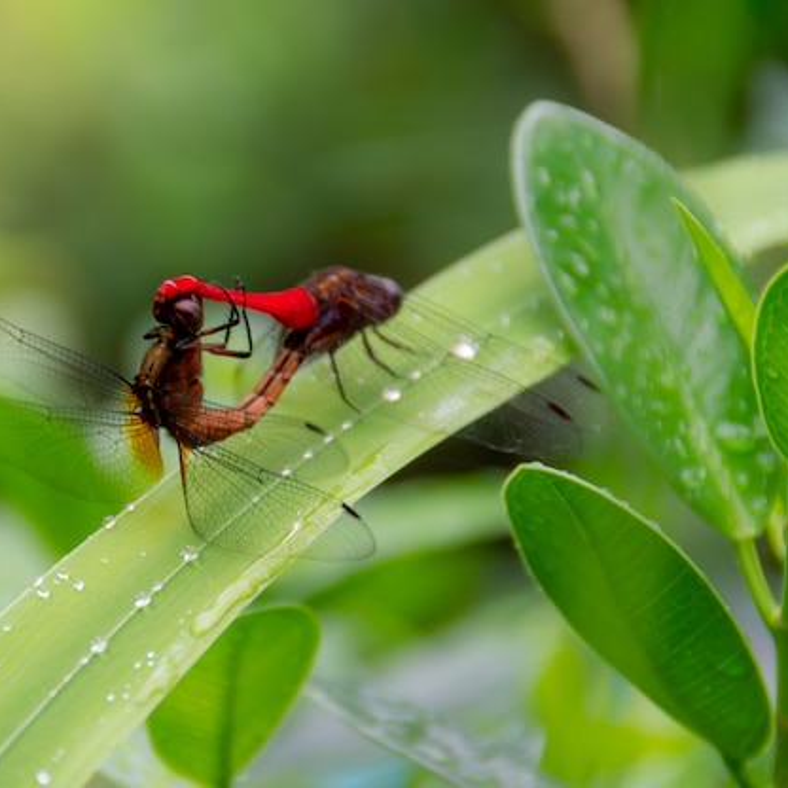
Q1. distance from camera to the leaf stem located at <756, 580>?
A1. 0.225 m

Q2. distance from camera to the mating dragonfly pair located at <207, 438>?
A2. 0.276 m

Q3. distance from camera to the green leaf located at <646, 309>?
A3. 0.242 m

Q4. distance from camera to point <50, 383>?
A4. 0.290 m

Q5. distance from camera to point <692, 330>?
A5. 0.240 m

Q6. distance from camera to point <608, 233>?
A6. 0.249 m

